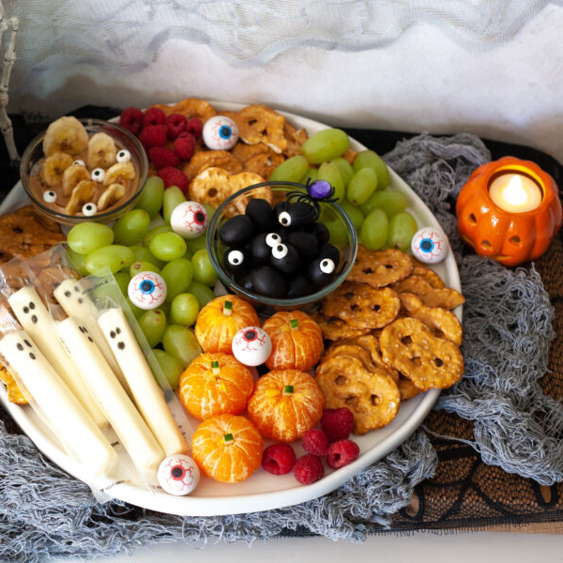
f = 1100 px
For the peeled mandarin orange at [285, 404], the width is 47mm.
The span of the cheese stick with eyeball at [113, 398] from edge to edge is 18mm.
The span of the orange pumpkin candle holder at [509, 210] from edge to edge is 75mm.
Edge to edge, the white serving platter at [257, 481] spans 289mm.
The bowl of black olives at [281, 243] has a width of 99mm.
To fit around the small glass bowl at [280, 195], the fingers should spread 103mm.
